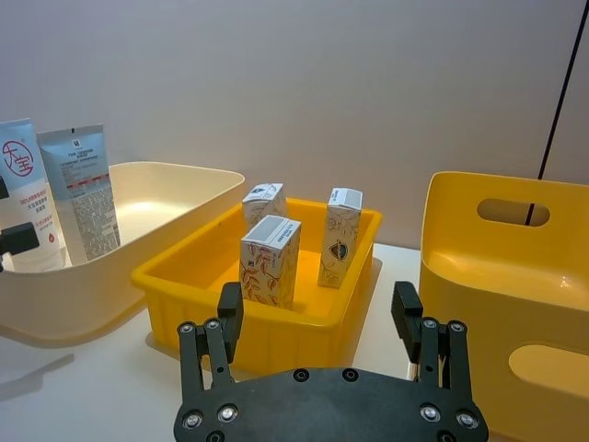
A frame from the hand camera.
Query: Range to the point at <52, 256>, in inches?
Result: 16.8
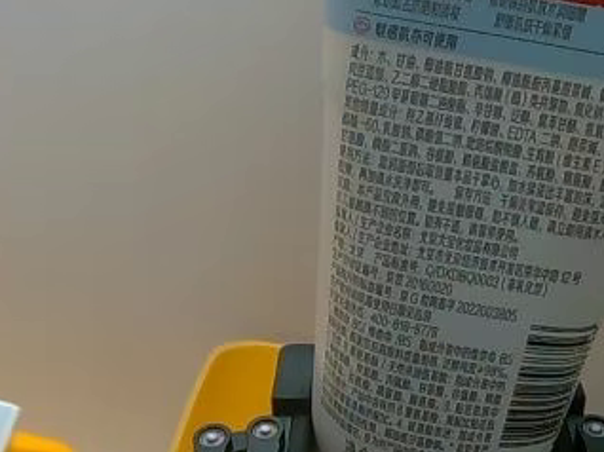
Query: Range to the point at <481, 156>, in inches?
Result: 4.4
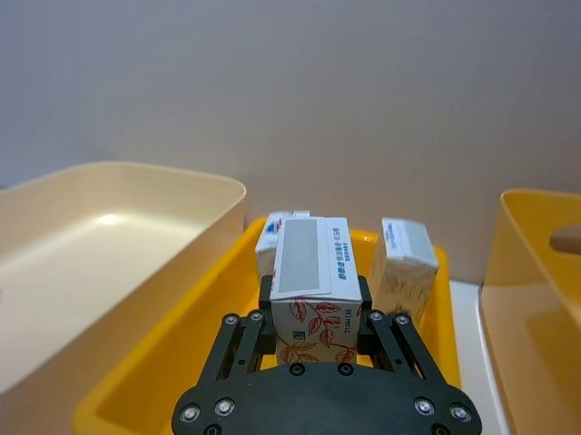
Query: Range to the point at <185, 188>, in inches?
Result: 18.0
